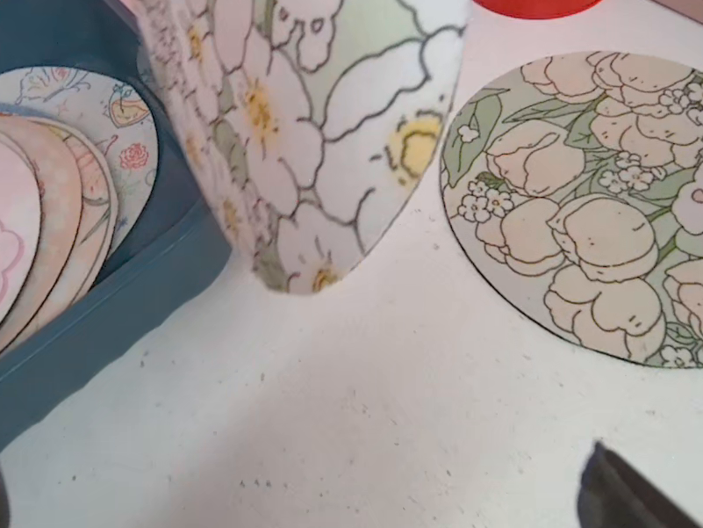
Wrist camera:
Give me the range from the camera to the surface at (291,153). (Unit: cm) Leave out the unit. 14.8
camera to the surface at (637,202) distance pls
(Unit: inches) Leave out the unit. 12.3
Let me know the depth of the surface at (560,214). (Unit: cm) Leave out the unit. 31.1
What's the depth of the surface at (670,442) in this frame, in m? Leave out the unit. 0.262
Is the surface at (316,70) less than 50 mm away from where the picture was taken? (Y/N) N
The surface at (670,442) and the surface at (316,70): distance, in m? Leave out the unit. 0.211
